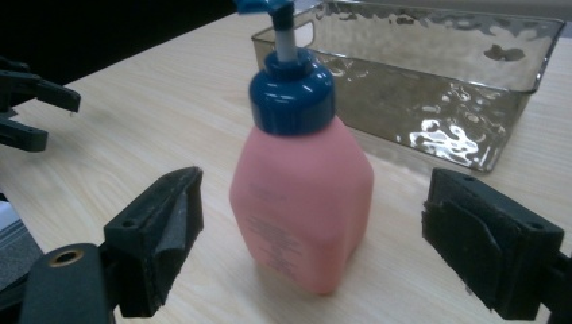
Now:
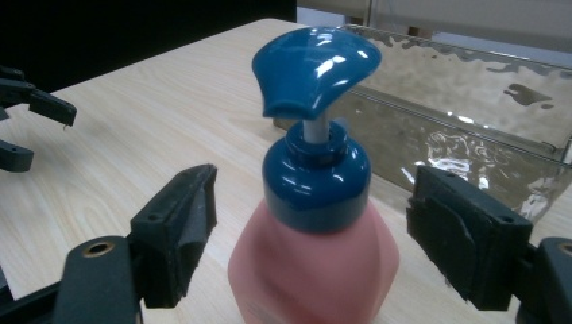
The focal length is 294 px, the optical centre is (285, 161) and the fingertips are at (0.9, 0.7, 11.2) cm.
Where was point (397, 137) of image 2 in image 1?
[376, 94]
